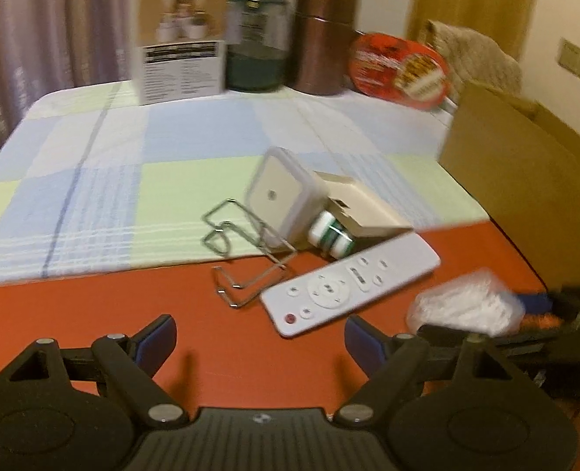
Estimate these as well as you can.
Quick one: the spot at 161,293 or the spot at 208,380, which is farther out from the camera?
spot at 161,293
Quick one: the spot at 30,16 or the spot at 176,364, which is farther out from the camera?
spot at 30,16
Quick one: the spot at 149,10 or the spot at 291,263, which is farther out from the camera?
spot at 149,10
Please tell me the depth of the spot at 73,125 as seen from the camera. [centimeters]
35.8
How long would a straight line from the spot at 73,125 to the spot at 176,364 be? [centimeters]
36.9
